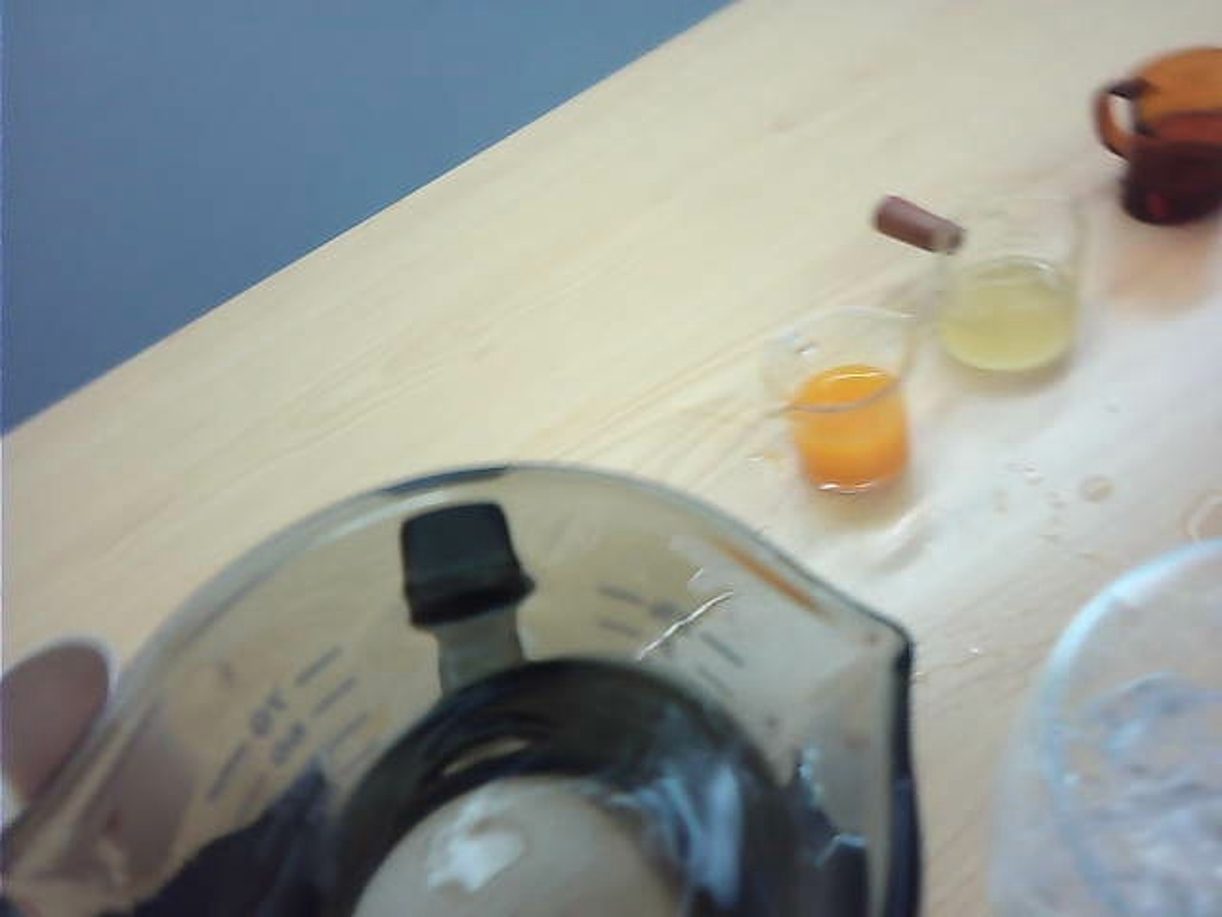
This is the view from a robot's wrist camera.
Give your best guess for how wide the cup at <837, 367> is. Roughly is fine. 5 cm.
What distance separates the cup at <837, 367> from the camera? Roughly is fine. 38 cm.
